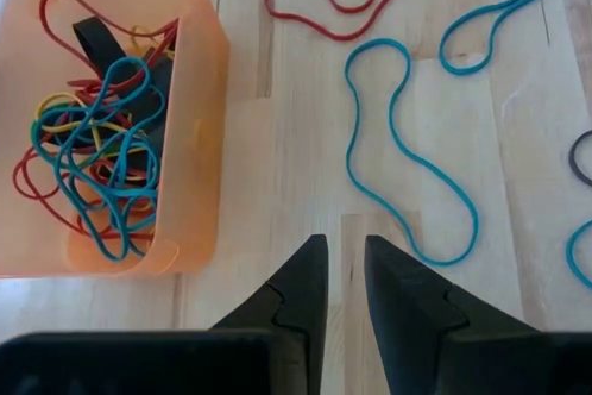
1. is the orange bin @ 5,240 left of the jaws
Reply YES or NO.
YES.
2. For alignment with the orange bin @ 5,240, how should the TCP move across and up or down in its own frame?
Left 189 mm; down 51 mm.
